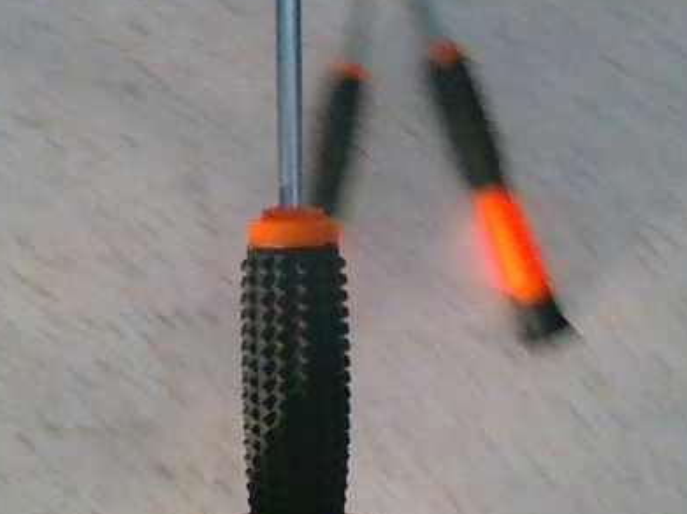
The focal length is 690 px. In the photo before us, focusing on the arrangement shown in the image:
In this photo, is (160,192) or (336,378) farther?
(160,192)

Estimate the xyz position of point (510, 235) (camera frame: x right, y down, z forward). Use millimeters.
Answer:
(49, -6, 208)

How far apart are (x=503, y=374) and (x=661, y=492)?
0.216 feet

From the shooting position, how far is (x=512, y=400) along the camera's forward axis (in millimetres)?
213

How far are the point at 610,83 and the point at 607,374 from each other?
9.4 cm

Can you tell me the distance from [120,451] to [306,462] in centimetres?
12.3

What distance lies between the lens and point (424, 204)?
21.4 centimetres

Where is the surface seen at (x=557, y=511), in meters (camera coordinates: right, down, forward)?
(0.067, 0.080, 0.212)

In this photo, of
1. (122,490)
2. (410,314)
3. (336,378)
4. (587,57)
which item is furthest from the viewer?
(587,57)

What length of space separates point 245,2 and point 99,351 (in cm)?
11.2

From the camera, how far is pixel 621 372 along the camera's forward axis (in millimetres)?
222

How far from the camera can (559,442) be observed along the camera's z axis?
0.215 meters

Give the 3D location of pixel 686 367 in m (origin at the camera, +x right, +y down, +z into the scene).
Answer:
(0.110, 0.036, 0.227)

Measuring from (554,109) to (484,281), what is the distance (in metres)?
0.060

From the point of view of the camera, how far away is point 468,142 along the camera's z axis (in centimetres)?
21.0

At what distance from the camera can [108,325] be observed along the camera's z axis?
190 millimetres

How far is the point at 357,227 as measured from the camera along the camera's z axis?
0.685ft

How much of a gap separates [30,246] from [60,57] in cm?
5.6

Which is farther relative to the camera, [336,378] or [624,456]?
[624,456]

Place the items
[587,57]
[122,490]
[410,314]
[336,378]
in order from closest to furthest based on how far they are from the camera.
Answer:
[336,378] → [122,490] → [410,314] → [587,57]

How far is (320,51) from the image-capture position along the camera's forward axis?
0.212m

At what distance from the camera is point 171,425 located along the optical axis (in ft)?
0.625

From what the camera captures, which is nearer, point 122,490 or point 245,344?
point 245,344
